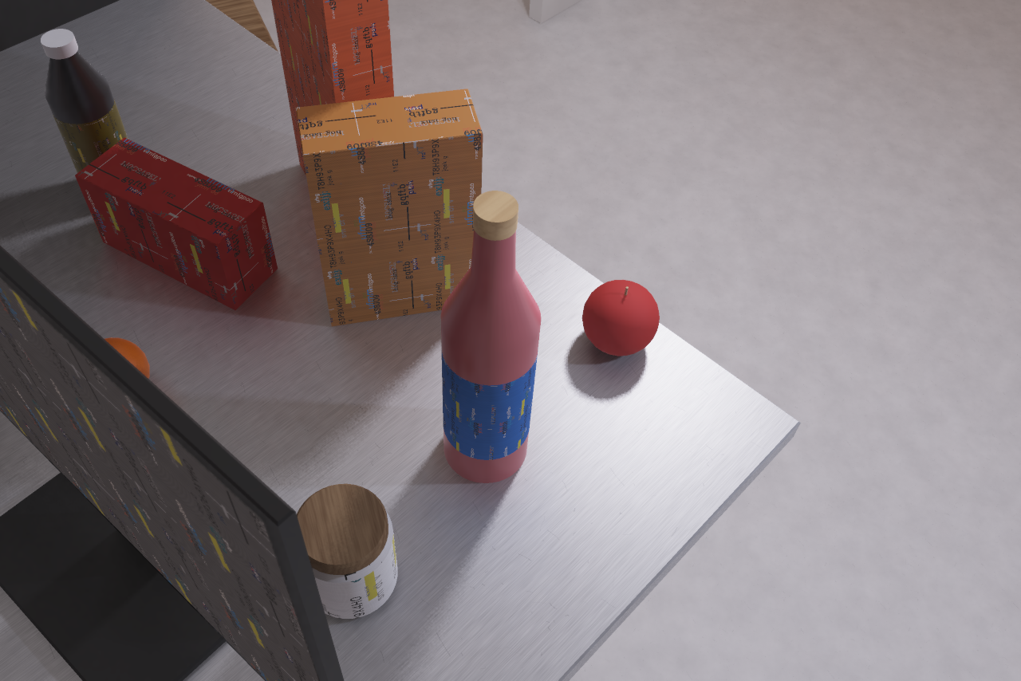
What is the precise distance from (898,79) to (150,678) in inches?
94.26

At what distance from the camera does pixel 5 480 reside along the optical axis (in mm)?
817

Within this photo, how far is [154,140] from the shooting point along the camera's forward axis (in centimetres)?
109.5

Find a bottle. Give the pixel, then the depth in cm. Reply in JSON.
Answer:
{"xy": [489, 351], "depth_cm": 68.8}

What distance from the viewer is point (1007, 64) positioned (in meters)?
2.551

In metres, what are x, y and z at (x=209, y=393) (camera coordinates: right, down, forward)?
(-0.282, 0.050, 0.882)

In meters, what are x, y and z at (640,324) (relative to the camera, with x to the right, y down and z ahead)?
(0.121, -0.015, 0.883)

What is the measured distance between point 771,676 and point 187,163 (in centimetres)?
115.5

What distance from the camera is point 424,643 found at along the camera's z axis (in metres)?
0.746

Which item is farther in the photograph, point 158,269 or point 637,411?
point 158,269

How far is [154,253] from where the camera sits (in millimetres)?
948

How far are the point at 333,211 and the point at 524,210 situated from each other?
52.44 inches

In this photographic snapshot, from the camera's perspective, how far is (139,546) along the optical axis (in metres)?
0.653

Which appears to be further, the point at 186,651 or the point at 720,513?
the point at 720,513

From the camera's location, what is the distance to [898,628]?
1.557 metres

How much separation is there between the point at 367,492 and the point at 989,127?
7.286 feet

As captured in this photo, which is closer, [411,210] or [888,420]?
[411,210]

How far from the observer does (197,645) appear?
0.727m
